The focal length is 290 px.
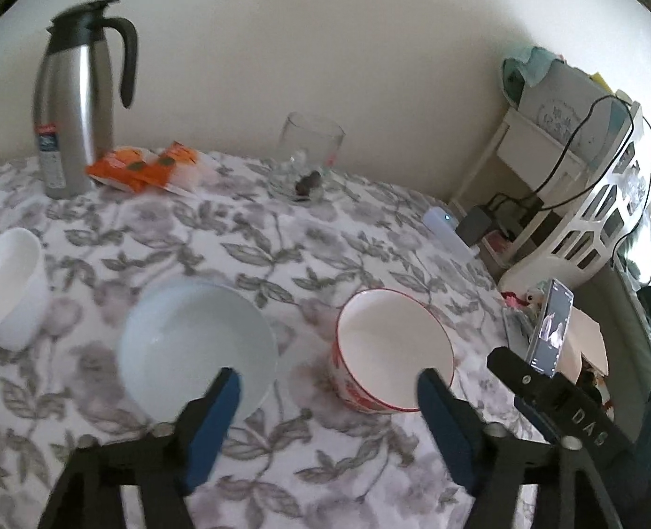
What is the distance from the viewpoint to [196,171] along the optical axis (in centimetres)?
33.9

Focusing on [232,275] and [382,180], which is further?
[382,180]

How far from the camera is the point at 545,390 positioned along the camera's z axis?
0.335ft

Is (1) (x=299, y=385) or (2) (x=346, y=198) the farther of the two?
(2) (x=346, y=198)

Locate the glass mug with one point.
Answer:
(311, 157)

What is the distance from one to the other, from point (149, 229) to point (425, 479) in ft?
1.293

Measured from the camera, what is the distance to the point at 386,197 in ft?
1.712

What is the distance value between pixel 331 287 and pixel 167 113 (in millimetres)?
411

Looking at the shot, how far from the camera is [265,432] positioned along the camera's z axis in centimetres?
19.6

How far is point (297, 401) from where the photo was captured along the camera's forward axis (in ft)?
0.730

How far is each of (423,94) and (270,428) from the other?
58.2 cm

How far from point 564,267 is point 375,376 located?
545mm

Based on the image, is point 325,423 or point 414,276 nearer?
point 325,423

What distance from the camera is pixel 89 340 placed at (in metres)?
0.186

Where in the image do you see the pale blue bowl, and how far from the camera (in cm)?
[198, 345], 20.8 cm

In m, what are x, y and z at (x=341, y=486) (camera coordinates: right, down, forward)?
(0.013, 0.177, 0.180)

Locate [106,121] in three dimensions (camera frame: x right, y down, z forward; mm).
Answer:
(-296, -207, 274)

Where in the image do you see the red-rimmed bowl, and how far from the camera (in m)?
(393,349), 0.283 m

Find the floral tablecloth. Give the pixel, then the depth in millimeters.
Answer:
[308, 237], 366 millimeters

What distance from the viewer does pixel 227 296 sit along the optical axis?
0.214m

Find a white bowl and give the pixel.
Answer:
(3, 288)

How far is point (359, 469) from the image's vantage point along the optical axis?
0.195m
